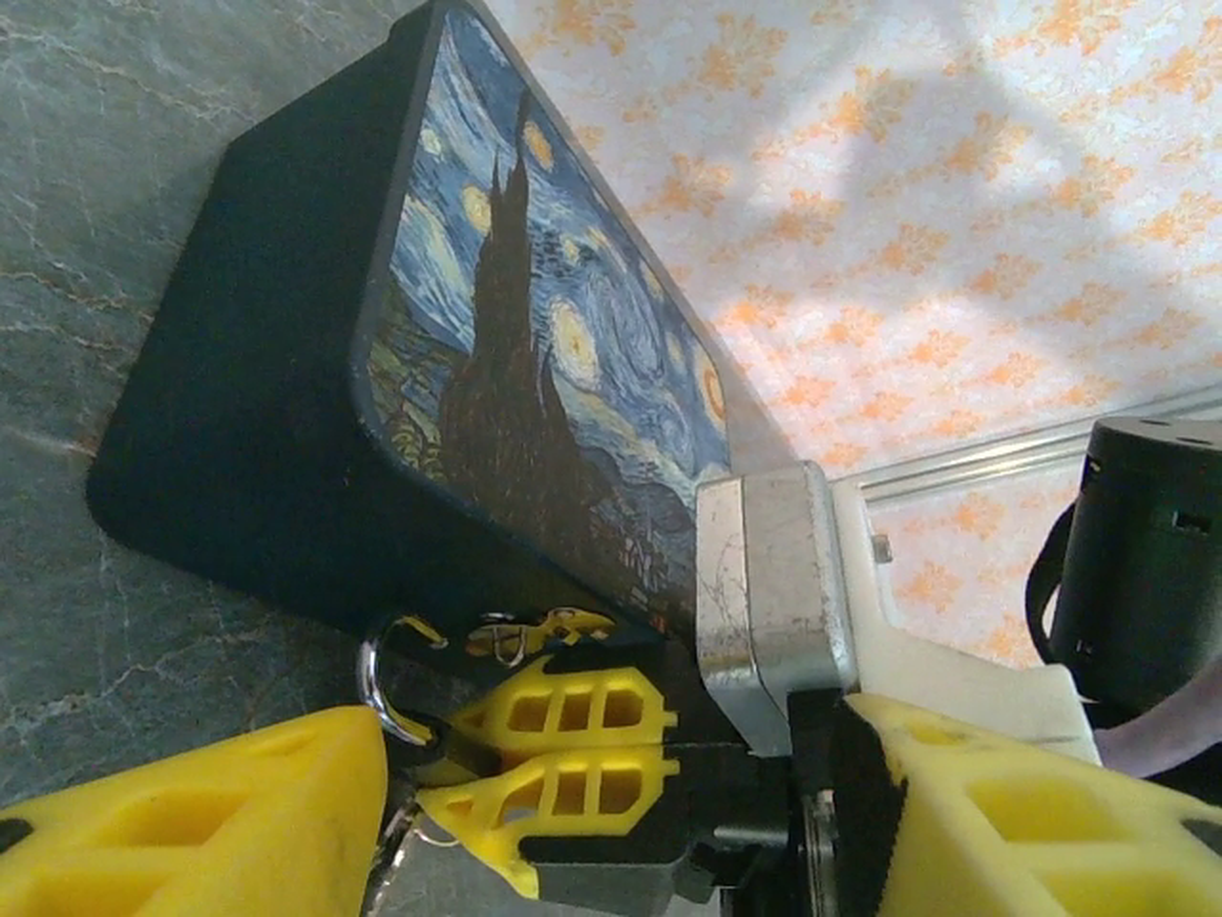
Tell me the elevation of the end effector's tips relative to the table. The drop is 104mm.
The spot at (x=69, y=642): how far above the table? Its height is 0mm.
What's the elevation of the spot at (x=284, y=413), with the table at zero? Its height is 59mm.
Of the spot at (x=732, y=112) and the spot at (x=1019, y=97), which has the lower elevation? The spot at (x=732, y=112) is lower.
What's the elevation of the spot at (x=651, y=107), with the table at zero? Its height is 37mm.
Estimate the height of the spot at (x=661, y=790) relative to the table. Its height is 77mm.
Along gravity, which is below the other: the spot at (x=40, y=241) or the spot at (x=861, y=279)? It's the spot at (x=40, y=241).
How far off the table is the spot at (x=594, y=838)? It's 63mm up.
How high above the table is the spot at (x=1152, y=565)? It's 181mm up.
